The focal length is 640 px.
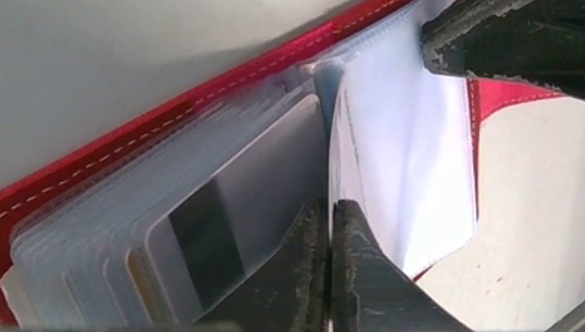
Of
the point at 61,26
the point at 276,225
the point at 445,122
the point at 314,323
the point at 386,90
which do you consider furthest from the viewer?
the point at 445,122

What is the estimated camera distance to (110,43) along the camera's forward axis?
124 mm

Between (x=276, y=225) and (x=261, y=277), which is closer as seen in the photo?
(x=261, y=277)

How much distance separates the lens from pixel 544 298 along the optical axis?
1.074ft

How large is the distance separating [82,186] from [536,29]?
0.111m

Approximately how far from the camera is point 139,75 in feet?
0.427

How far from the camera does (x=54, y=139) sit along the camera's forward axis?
122 millimetres

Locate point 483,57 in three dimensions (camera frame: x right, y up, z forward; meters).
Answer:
(0.051, 0.029, 0.166)

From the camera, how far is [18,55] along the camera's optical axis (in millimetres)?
113

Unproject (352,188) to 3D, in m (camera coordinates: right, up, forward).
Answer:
(0.016, -0.006, 0.166)

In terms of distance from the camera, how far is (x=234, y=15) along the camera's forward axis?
0.462 ft

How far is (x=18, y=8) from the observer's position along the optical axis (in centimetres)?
11.1

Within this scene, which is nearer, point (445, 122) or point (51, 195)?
point (51, 195)

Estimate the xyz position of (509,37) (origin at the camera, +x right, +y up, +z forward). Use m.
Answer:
(0.056, 0.033, 0.159)

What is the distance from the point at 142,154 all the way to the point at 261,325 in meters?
0.061

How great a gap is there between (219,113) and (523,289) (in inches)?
8.62

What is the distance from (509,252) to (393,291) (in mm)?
206

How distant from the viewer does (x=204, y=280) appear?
0.127m

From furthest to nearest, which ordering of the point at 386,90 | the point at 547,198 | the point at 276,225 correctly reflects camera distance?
1. the point at 547,198
2. the point at 386,90
3. the point at 276,225

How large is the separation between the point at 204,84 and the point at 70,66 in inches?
1.18

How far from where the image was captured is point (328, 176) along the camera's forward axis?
0.503 ft

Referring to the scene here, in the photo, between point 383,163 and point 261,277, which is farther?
point 383,163

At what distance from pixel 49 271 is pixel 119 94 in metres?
0.036
